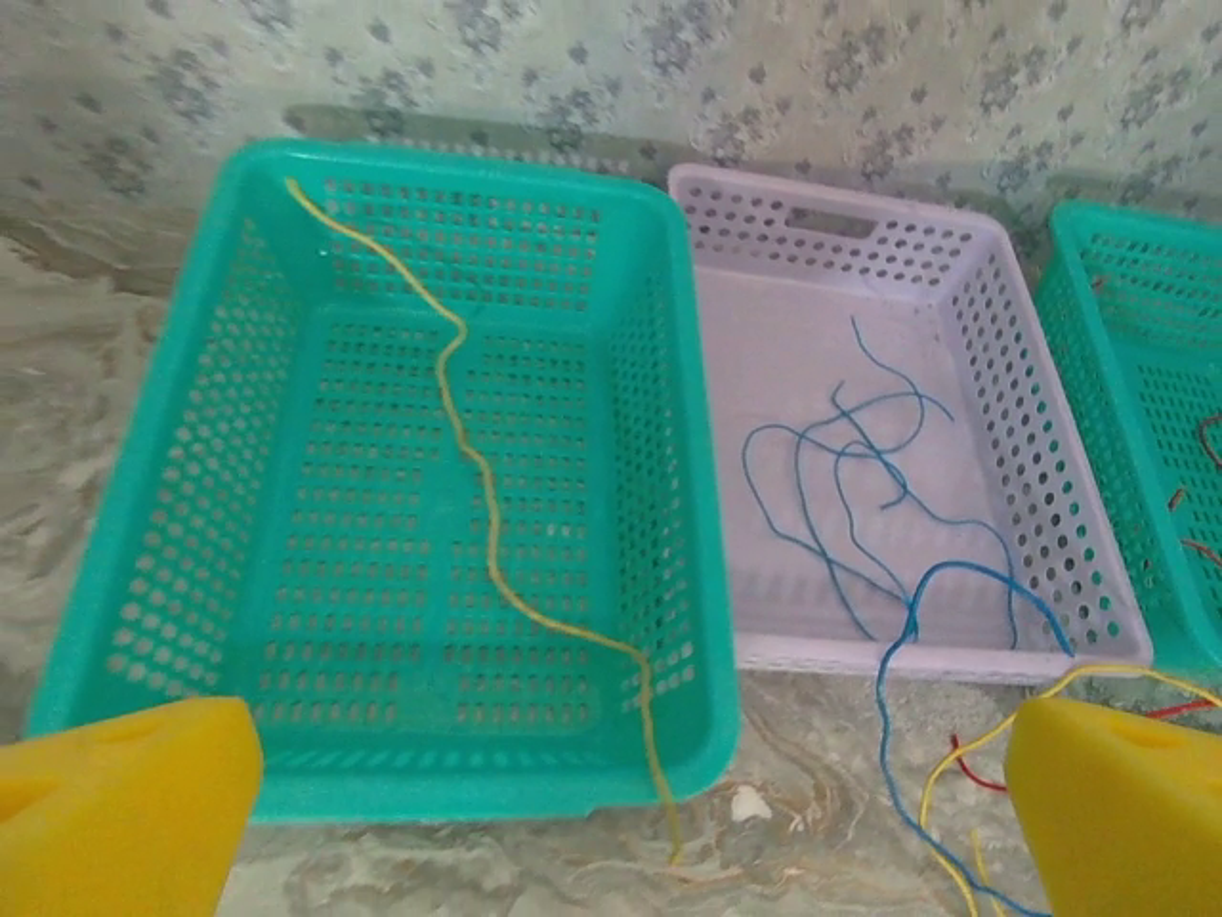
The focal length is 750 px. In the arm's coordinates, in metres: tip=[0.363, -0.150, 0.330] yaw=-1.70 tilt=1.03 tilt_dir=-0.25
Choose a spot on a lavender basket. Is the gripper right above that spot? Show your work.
Lavender basket: at (1070, 497)
Going straight down, the gripper lands at: (501, 884)
Offset right in the picture ≈ 0.317 m
Offset up in the picture ≈ 0.201 m
Picture right, in the arm's axes = (cos(yaw), sin(yaw)) = (cos(-1.70), sin(-1.70)) = (-0.129, -0.992)
Picture up, in the arm's axes = (-sin(yaw), cos(yaw)) = (0.992, -0.129)
Move = offset right · picture right + offset up · picture up = 0.317 · (-0.129, -0.992) + 0.201 · (0.992, -0.129) = (0.158, -0.340) m
Target = tip + move = (0.363, -0.150) + (0.158, -0.340) = (0.521, -0.490) m
Length of the move = √(0.158² + (-0.340)²) = 0.375 m
Lined up (within 0.02 m)? 0.375 ≥ 0.02, so no
